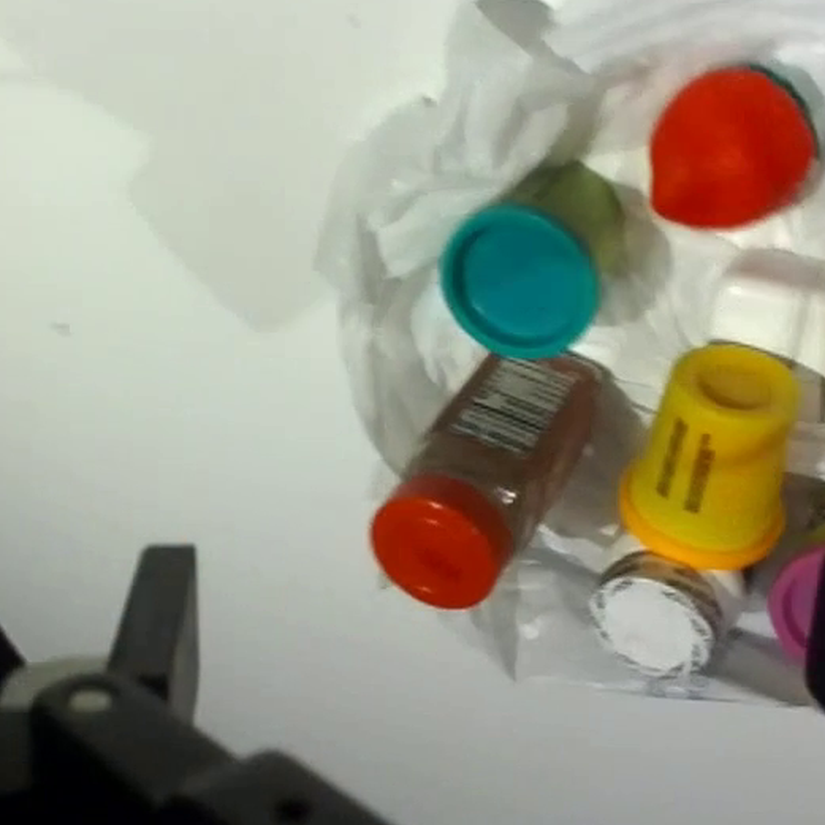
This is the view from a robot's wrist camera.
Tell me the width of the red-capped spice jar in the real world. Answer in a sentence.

The real width of the red-capped spice jar is roughly 4.7 cm.

